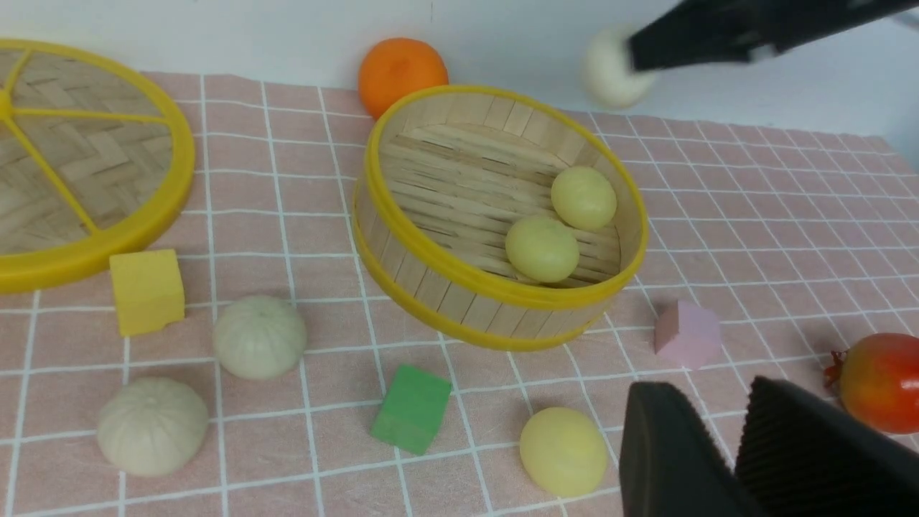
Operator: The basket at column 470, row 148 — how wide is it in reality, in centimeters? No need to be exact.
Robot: 20 centimeters
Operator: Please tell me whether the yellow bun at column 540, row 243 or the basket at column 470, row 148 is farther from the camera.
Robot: It's the basket.
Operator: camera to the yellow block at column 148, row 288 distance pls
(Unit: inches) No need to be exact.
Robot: It's about 14 inches away.
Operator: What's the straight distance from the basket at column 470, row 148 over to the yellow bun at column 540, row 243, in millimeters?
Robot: Roughly 126 millimeters.
